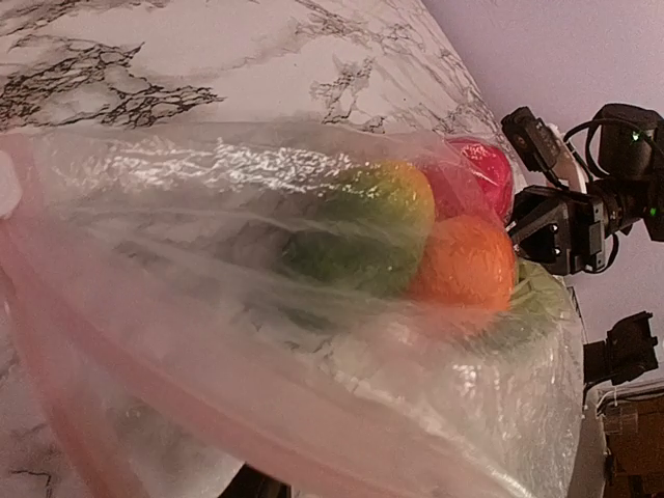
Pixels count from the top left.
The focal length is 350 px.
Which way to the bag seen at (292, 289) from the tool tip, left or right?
left
